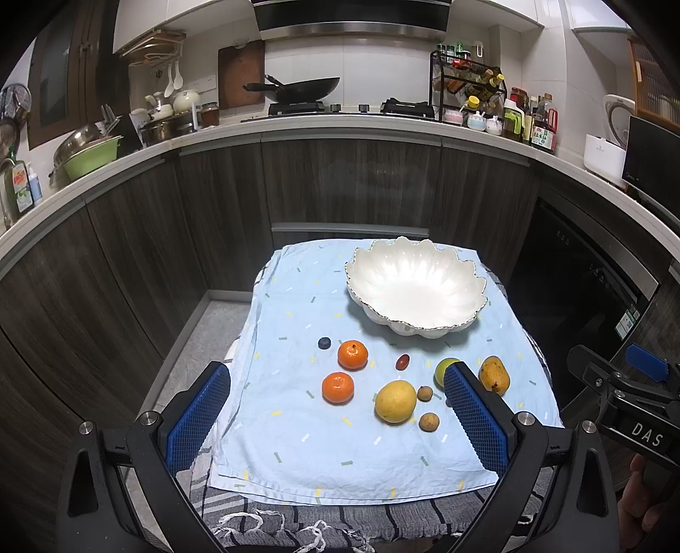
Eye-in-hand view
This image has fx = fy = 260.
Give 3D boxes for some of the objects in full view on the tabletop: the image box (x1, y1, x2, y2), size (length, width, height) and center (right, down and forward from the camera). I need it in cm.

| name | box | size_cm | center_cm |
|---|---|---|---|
| yellow lemon | [375, 380, 416, 423] | [5.3, 4.8, 4.7] | [7.2, 16.9, 31.0] |
| small brown longan | [419, 413, 440, 432] | [2.6, 2.0, 1.8] | [12.1, 19.6, 29.8] |
| orange tangerine | [322, 372, 354, 404] | [4.0, 3.6, 3.1] | [-0.3, 15.7, 33.8] |

